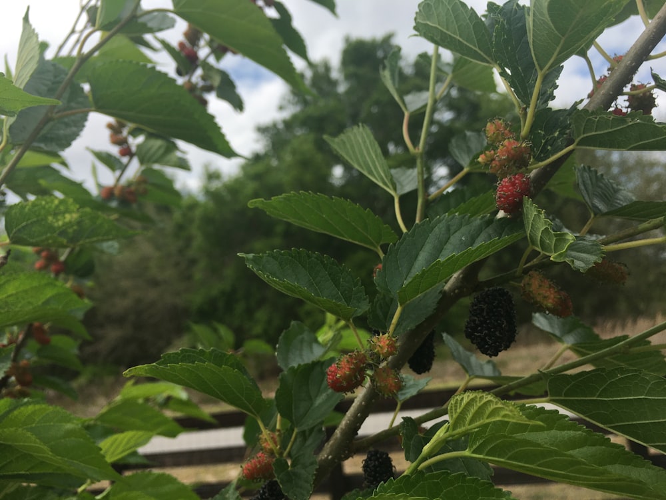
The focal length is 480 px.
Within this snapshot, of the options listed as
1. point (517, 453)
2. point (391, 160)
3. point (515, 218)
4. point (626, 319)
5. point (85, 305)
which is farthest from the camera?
point (391, 160)

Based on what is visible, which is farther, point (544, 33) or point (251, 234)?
point (251, 234)

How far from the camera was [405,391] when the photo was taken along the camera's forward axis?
301 mm

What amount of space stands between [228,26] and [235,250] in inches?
298

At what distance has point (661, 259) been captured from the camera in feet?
18.2

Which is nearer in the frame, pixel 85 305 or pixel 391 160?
pixel 85 305

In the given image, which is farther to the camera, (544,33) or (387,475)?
(387,475)

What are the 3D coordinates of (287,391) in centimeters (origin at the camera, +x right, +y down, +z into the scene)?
(-3, 9, 32)

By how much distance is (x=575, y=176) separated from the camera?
0.30 meters

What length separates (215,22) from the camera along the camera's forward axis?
45cm

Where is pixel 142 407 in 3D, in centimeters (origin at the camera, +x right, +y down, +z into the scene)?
(-22, 18, 55)

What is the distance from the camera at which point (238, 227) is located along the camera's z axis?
7.84 metres

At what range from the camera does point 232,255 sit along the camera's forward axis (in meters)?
7.95

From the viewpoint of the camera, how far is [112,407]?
55cm

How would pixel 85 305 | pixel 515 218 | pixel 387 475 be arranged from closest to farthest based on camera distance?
pixel 515 218 → pixel 387 475 → pixel 85 305

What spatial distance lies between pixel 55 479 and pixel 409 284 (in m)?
0.33

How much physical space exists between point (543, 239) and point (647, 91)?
0.43ft

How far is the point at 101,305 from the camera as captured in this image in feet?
26.0

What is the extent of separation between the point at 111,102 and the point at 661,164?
6864mm

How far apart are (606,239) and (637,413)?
3.4 inches

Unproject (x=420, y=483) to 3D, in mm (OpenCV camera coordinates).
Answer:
(38, 100, 205)

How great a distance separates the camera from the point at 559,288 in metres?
0.28

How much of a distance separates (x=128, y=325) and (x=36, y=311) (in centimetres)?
827
